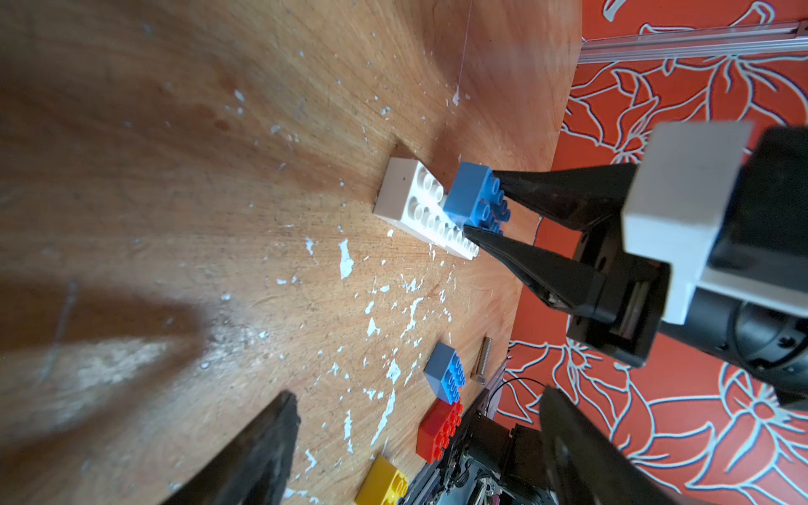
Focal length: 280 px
Question: is the gripper right of the blue brick near column 472, row 194
(a) Yes
(b) No
Answer: b

Question: Up or down in my own frame, to aim at the blue brick near column 472, row 194?
(a) down
(b) up
Answer: b

Question: how much further forward from the gripper tips to the blue brick near column 472, row 194
(a) 10.3 cm
(b) 7.2 cm
Answer: a

